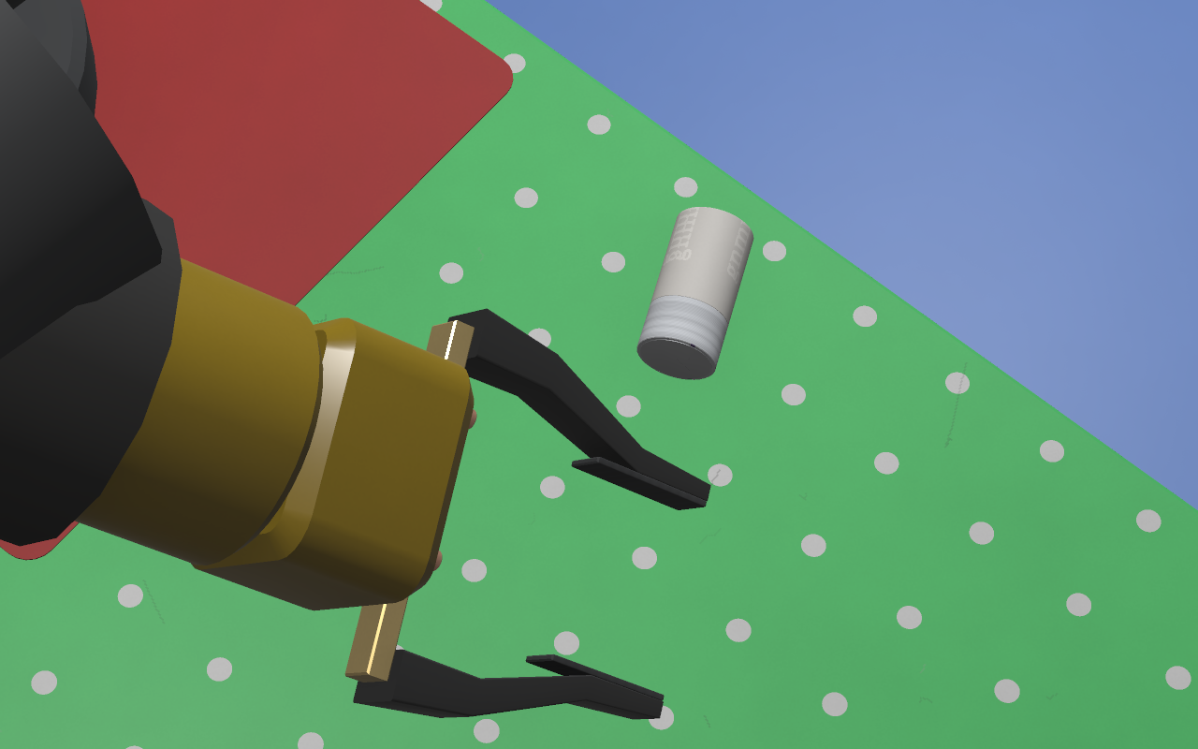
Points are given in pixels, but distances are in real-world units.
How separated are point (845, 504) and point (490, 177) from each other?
164 mm

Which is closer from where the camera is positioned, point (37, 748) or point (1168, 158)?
point (37, 748)

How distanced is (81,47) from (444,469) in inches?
14.21

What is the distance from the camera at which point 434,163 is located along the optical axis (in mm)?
1016

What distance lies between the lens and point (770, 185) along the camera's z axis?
204.0 centimetres

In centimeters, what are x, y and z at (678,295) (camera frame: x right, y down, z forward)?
(2.5, -2.5, 96.6)

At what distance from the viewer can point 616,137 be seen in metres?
1.022

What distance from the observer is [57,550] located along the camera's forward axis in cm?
94.9

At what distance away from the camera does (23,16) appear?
99.7 cm

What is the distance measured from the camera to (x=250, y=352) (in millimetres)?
658

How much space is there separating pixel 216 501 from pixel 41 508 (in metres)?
0.039

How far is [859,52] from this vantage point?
2.091 meters

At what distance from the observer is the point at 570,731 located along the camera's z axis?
3.032 ft

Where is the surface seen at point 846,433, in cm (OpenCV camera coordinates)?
(7.9, 1.9, 97.3)

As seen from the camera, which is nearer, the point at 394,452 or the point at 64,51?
the point at 394,452

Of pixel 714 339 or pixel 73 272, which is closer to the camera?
pixel 73 272

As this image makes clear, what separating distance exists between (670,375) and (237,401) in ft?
1.122
